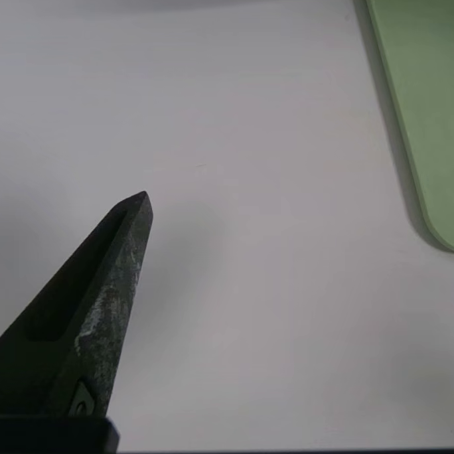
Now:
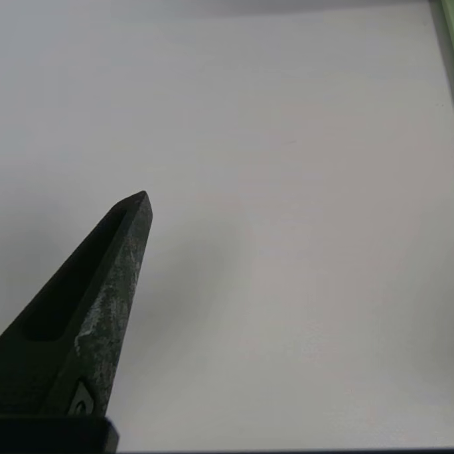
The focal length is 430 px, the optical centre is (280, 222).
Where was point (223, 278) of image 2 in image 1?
[134, 337]
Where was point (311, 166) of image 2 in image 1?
[229, 196]
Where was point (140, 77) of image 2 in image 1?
[18, 100]
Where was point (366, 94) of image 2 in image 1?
[287, 106]
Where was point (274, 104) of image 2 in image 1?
[182, 124]
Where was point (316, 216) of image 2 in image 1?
[238, 254]
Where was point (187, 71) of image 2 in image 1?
[76, 89]
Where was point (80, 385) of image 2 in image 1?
on the gripper
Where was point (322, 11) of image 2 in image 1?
[232, 9]
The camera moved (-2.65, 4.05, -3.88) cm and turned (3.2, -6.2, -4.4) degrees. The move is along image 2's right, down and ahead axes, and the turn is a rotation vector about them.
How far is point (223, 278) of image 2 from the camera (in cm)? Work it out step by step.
Match in image 1: (134, 337)
Lens distortion: small
Without the rotation = (134, 337) rotated by (-3.2, 6.2, 4.4) degrees = (173, 349)
Parallax in y = 349 - 278 = 71 px
Pixels from centre = 349 - 222 = 127 px
Depth = (focal length * move down - pixels from centre * move ahead) / parallax = (430 * 4.05 - 127 * (-3.88)) / 71 = (1741.5 - (-492.76)) / 71 = 2234.26 / 71 = 31.5 cm
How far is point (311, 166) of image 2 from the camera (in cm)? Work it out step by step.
Match in image 1: (229, 196)
Lens distortion: small
Without the rotation = (229, 196) rotated by (-3.2, 6.2, 4.4) degrees = (277, 218)
Parallax in y = 218 - 166 = 52 px
Pixels from centre = 218 - 222 = -4 px
Depth = (focal length * move down - pixels from centre * move ahead) / parallax = (430 * 4.05 - (-4) * (-3.88)) / 52 = (1741.5 - 15.52) / 52 = 1725.98 / 52 = 33.2 cm
